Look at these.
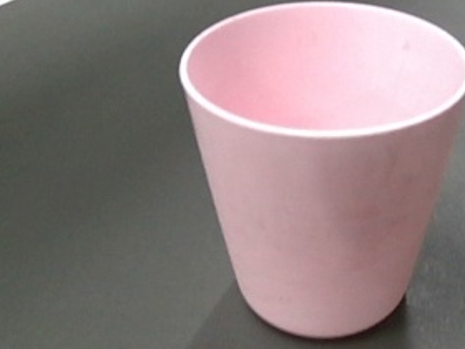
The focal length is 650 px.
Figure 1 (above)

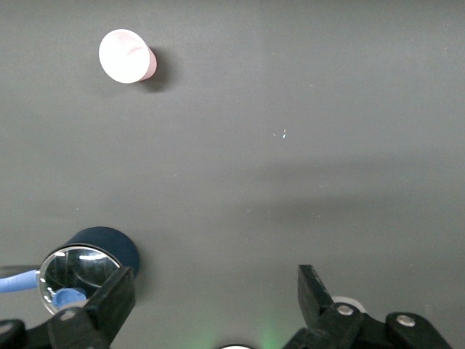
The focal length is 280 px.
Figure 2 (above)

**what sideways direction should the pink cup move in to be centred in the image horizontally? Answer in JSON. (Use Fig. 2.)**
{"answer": "right"}

